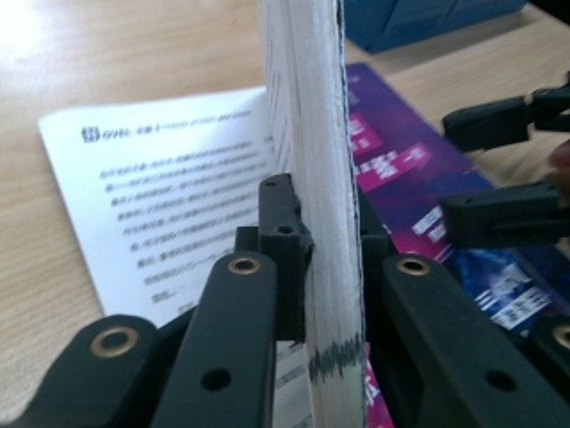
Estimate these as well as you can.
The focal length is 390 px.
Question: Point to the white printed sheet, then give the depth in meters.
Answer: (x=171, y=195), 0.15 m

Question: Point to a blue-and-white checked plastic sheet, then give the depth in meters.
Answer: I can't see the blue-and-white checked plastic sheet here.

